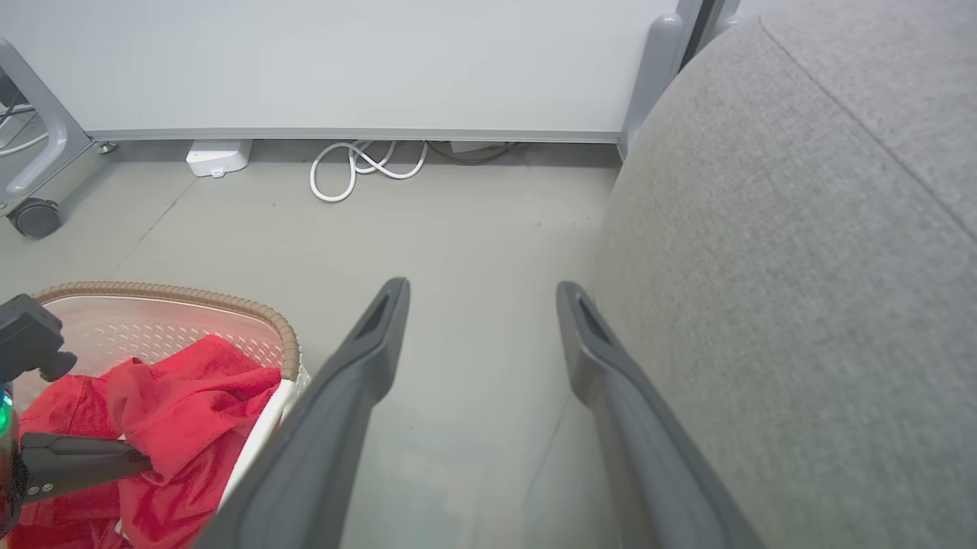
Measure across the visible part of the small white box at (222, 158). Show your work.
True span ≈ 10.5 cm
Edges: (185, 158), (248, 158)
Span in pixels = 248 − 185 = 63 px
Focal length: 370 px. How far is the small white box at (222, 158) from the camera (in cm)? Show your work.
Depth = focal length × true span / span in pixels = 370 × 10.5 / 63 = 61.7 cm
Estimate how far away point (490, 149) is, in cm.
67.4
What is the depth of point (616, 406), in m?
0.067
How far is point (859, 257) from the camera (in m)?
0.104
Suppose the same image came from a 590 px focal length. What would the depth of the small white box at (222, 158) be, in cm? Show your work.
Depth = focal length × true span / span in pixels = 590 × 10.5 / 63 = 98.3 cm
